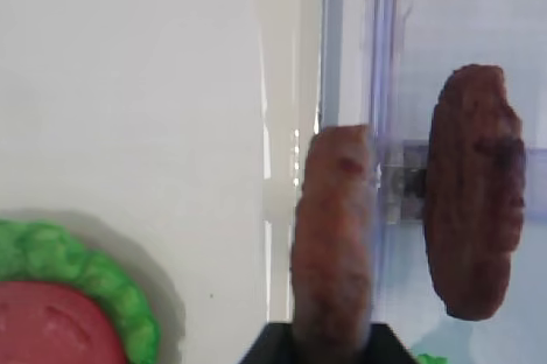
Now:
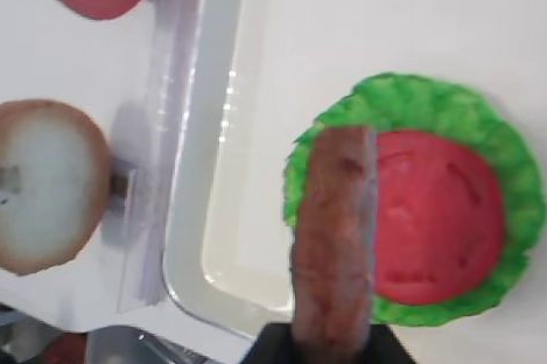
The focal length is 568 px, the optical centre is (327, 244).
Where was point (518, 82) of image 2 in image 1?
[110, 201]
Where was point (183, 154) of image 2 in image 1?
out of view
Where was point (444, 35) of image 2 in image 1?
[22, 167]
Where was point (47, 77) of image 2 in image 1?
out of view
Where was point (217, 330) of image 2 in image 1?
out of view
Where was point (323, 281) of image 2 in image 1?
moved
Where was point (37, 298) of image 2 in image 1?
out of view
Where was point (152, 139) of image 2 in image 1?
out of view
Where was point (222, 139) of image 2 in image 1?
out of view
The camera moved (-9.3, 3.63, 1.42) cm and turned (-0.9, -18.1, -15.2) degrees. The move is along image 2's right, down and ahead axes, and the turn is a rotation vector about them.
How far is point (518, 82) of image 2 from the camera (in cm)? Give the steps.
Same point in image 1: (110, 201)
Lens distortion: small
Without the rotation = (110, 201) rotated by (0.9, 18.1, 15.2) degrees = (315, 166)
Parallax in x = 315 - 518 = -203 px
Pixels from centre = 315 - 327 = -12 px
Depth = (focal length * move right - pixels from centre * move ahead) / parallax = (568 * (-9.3) - (-12) * 1.42) / (-203) = (-5282.4 - (-17.04)) / (-203) = -5265.36 / (-203) = 25.9 cm
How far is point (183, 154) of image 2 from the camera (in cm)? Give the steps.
Same point in image 1: out of view, so can't triangulate
Estimated depth ~ 30.7 cm
